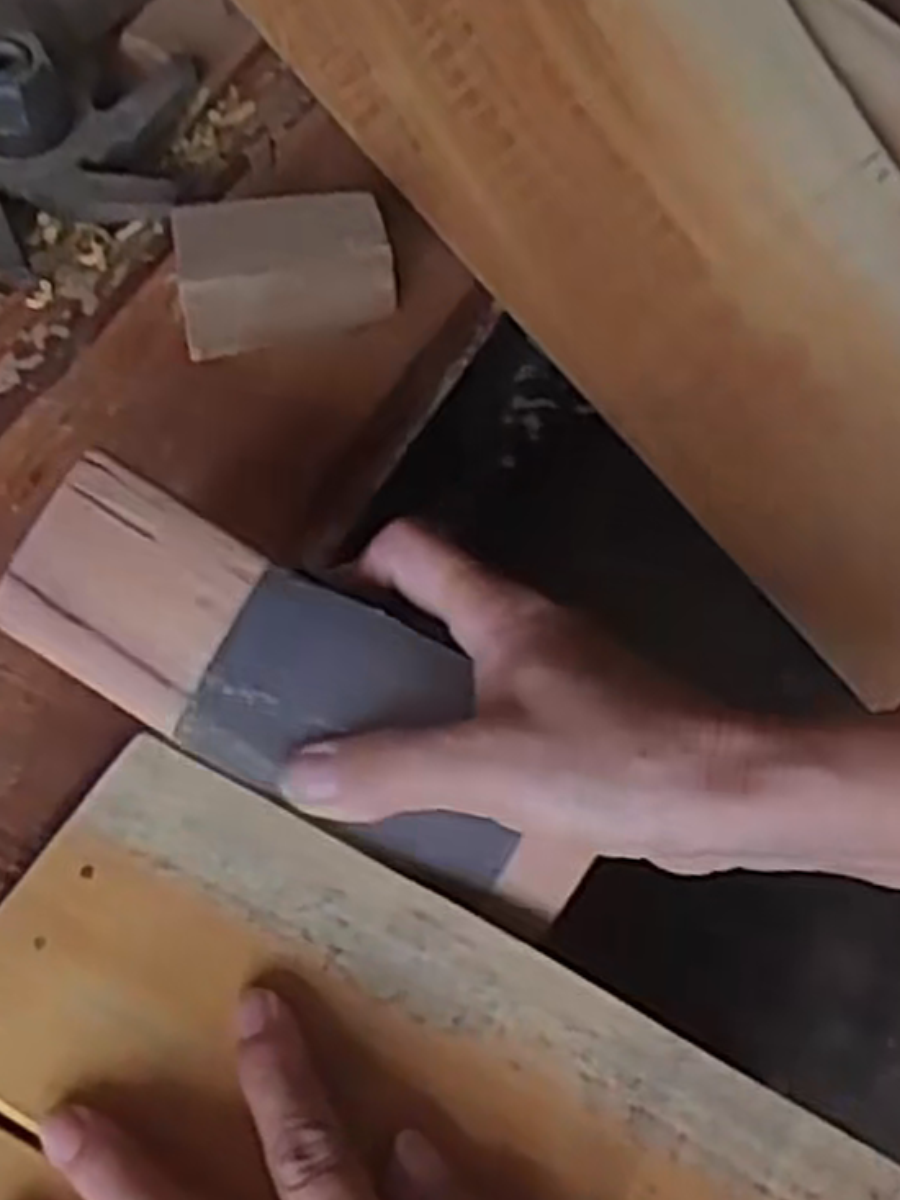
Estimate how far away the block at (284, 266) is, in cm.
49.3
